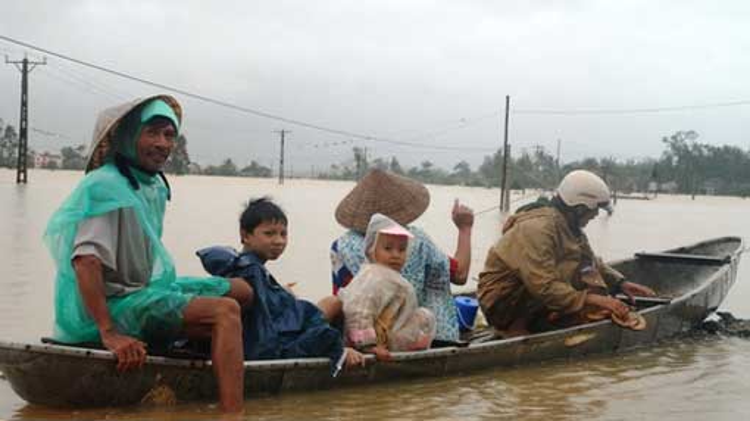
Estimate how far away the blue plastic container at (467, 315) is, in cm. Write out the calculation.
Edge pixels: (464, 294), (471, 330)
Actual span ≈ 26.3 cm
Span in pixels = √((471 − 464)² + (330 − 294)²) = 37 px
Focal length ≈ 880 px
Distance = focal length × actual span ÷ span in pixels = 880 × 26.3 ÷ 37 = 625.5 cm
